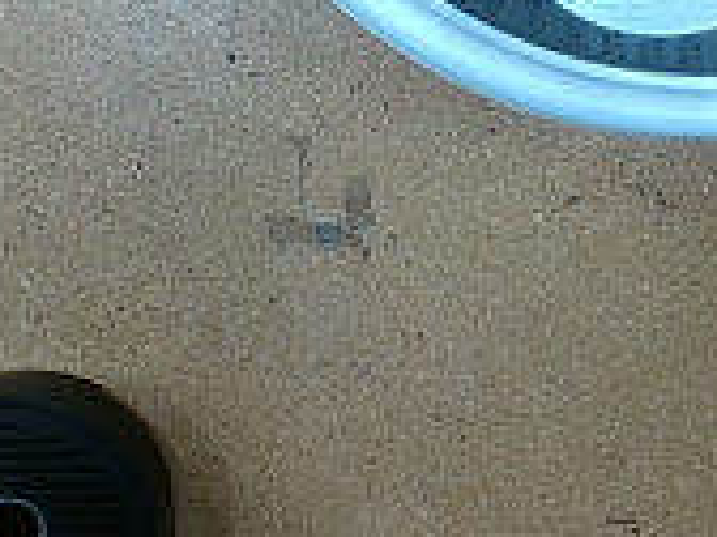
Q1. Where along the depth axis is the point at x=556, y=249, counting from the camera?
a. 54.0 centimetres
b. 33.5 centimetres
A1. a

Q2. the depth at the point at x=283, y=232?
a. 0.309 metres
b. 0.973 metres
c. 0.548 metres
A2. c

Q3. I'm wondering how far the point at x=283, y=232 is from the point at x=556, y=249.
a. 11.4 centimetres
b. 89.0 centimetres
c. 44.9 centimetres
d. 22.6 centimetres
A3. a

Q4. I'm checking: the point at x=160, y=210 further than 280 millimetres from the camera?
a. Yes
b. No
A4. a

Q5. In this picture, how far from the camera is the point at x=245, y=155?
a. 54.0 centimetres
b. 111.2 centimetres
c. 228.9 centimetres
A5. a

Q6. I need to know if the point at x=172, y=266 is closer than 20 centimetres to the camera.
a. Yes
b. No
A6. b

